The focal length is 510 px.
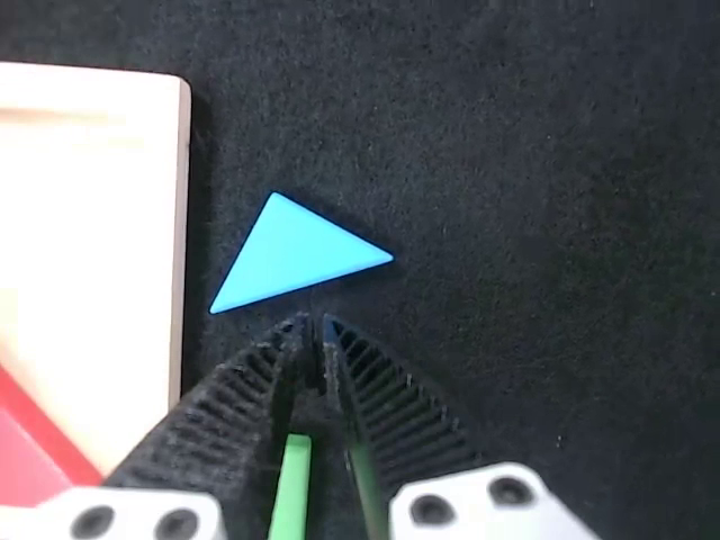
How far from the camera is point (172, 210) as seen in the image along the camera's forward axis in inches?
5.03

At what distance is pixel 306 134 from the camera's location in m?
0.132

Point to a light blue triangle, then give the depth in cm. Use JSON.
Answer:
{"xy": [296, 258], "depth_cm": 12.5}

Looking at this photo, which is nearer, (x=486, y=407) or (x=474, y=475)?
(x=474, y=475)

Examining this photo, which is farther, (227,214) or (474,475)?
(227,214)

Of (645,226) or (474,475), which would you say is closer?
(474,475)

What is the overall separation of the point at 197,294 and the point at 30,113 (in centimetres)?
6.2

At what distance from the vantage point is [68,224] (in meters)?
0.132

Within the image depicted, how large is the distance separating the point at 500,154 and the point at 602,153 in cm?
2.7

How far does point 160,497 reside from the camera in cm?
7.4

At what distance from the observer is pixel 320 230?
125mm

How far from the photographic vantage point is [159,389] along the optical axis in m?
0.135

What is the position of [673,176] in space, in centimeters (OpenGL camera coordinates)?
(7.9, 2.5, -13.4)

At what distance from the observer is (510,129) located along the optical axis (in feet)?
0.435

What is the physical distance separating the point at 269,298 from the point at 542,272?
7.3cm

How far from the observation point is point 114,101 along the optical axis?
0.126 metres

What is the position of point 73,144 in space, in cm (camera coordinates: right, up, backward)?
(-7.6, 3.2, -13.1)

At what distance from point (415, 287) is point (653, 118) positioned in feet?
0.249
